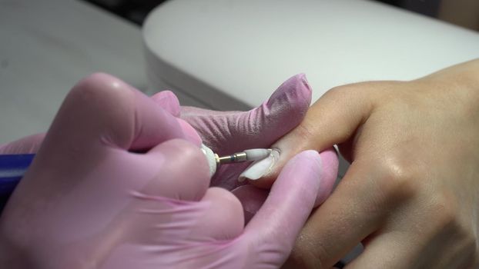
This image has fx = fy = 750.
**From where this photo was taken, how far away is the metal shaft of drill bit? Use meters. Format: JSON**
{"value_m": 0.319}

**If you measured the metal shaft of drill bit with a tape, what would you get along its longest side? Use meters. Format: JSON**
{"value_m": 0.013}

